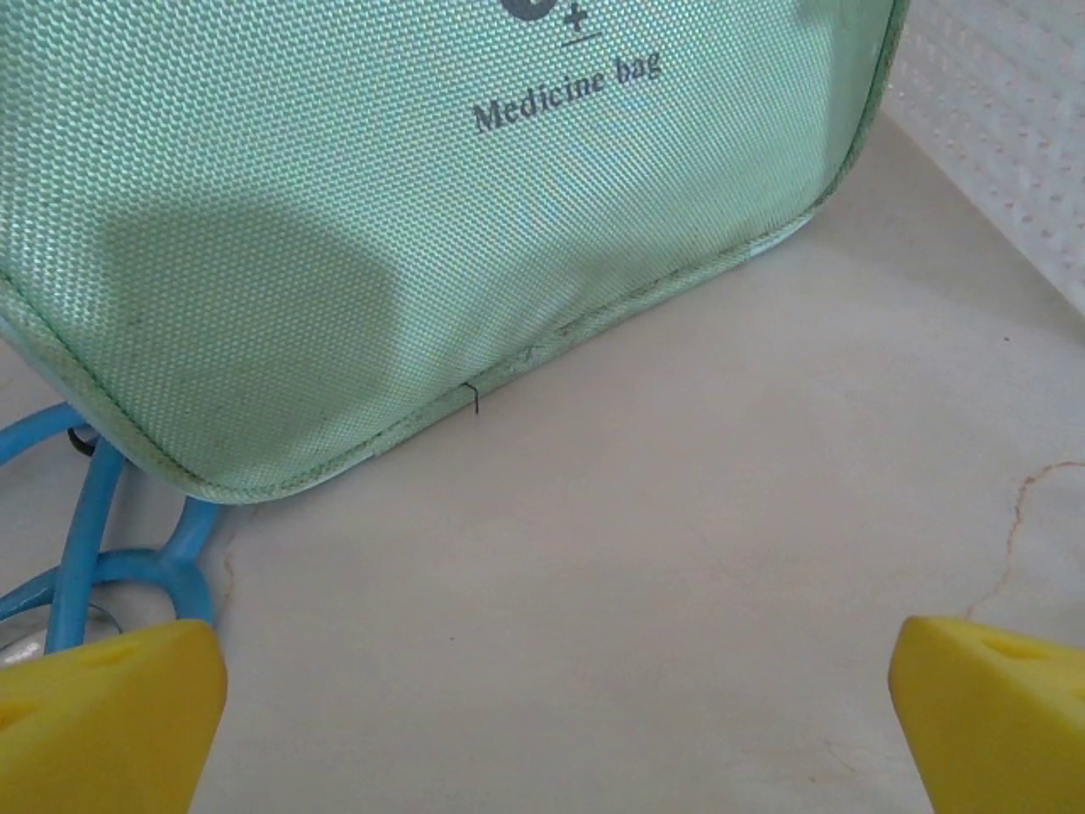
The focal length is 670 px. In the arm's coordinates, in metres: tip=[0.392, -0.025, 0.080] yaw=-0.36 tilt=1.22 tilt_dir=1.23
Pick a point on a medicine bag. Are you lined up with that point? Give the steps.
Medicine bag: at (426, 223)
Spot straight below the gripper: (575, 786)
Offset right in the image ≈ -0.028 m
Offset up in the image ≈ 0.100 m
Image right, in the arm's axes = (cos(yaw), sin(yaw)) = (cos(-0.36), sin(-0.36)) = (0.936, -0.352)
Image up, in the arm's axes = (-sin(yaw), cos(yaw)) = (0.352, 0.936)
Move = offset right × image right + offset up × image up = -0.028 × (0.936, -0.352) + 0.100 × (0.352, 0.936) = (0.009, 0.103) m
New position = tip + move = (0.392, -0.025) + (0.009, 0.103) = (0.401, 0.078) m
Length of the move = √(0.009² + 0.103²) = 0.103 m
Lined up (within 0.02 m)? 0.103 ≥ 0.02, so no
